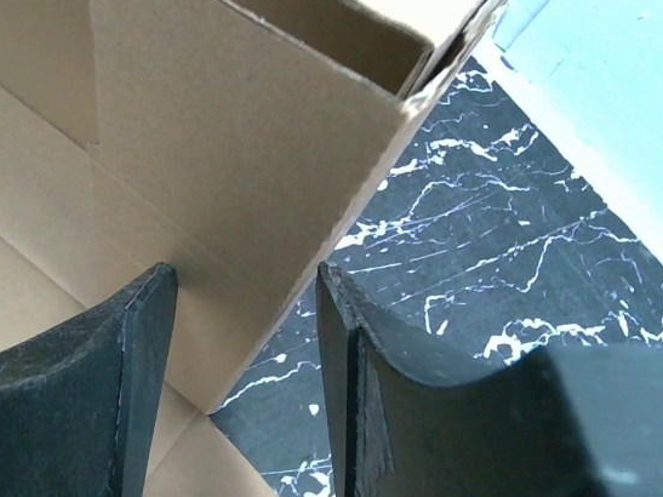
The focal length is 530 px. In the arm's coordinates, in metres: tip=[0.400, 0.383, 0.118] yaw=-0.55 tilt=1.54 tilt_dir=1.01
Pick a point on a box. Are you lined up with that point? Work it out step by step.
Box: at (109, 93)
Spot straight below the gripper: (204, 354)
Offset right in the picture ~ -0.041 m
Offset up in the picture ~ 0.016 m
Picture right, in the arm's axes = (cos(yaw), sin(yaw)) = (cos(-0.55), sin(-0.55)) = (0.853, -0.523)
Picture up, in the arm's axes = (-sin(yaw), cos(yaw)) = (0.523, 0.853)
Move = offset right * picture right + offset up * picture up = -0.041 * (0.853, -0.523) + 0.016 * (0.523, 0.853) = (-0.027, 0.035) m
Goal = tip + move = (0.400, 0.383) + (-0.027, 0.035) = (0.373, 0.418) m
Distance to move = sqrt((-0.027)**2 + 0.035**2) = 0.044 m
Lined up (within 0.02 m)? 0.044 >= 0.02, so no
